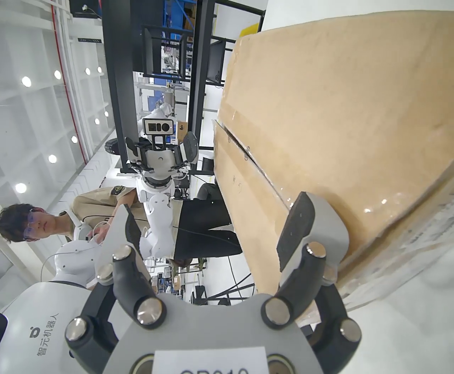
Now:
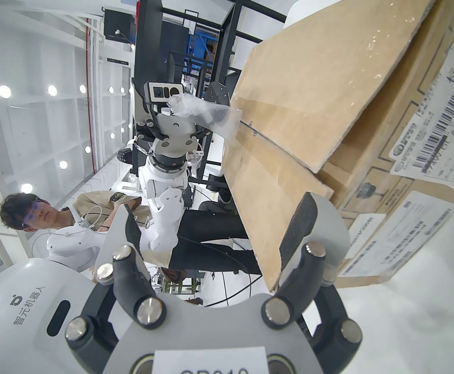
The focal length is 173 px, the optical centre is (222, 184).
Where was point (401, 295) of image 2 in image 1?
[397, 315]
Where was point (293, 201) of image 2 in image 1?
hidden
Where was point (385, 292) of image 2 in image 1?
[382, 309]
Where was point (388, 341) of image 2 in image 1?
[383, 351]
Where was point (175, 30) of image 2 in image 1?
out of view
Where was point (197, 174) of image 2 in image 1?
[191, 166]
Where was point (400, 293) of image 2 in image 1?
[396, 313]
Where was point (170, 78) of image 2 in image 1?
[149, 57]
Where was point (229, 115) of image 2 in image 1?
moved
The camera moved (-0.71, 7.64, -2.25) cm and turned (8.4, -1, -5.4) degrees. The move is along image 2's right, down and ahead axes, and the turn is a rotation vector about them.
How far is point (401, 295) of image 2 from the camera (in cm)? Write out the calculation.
Match in image 1: (397, 315)
Lens distortion: too large to triangulate
Depth ≈ 17.7 cm
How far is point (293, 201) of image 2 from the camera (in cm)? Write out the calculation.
Match in image 1: hidden, so can't triangulate
Depth ≈ 13.7 cm
